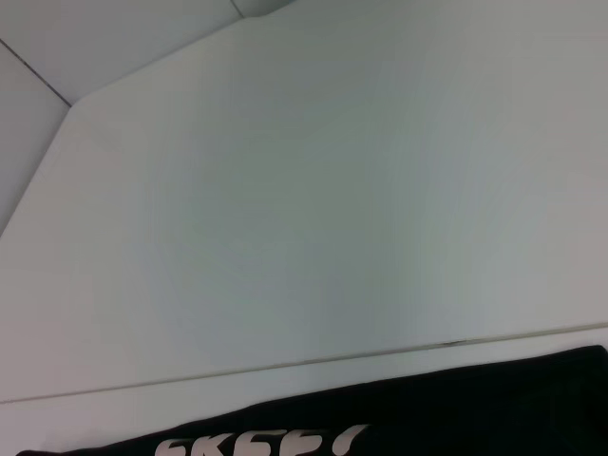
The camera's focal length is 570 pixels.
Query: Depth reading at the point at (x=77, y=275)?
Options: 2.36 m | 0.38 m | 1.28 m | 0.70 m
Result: 0.70 m
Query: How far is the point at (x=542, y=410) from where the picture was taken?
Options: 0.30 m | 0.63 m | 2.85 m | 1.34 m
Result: 0.30 m
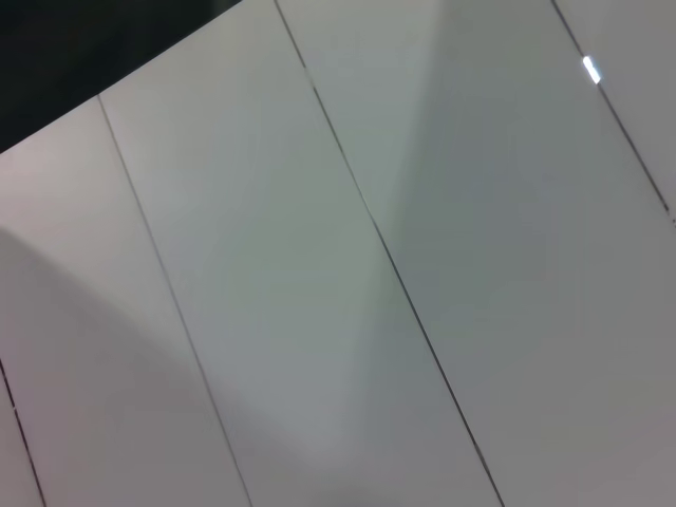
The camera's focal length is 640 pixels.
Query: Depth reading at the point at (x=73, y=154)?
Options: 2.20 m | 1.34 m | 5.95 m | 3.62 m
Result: 1.34 m
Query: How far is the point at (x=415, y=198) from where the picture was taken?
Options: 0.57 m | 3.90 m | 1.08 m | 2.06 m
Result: 1.08 m
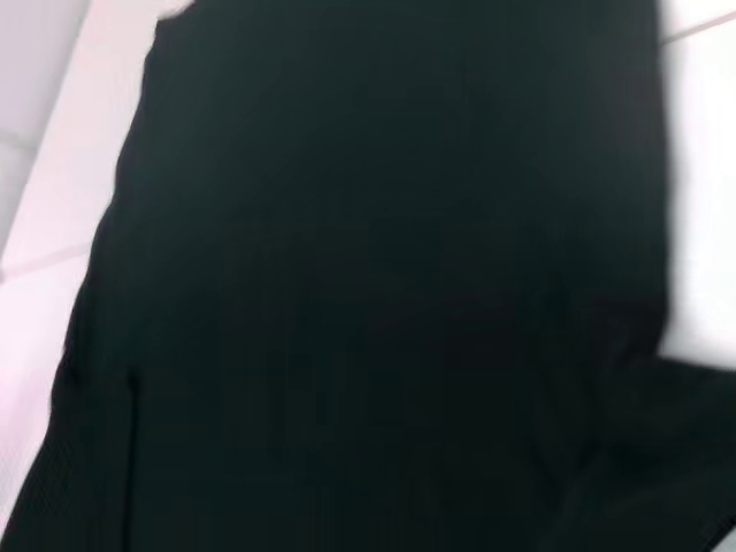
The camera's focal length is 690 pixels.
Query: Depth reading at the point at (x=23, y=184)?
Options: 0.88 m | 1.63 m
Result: 0.88 m
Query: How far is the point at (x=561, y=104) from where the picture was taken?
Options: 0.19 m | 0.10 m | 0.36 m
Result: 0.36 m
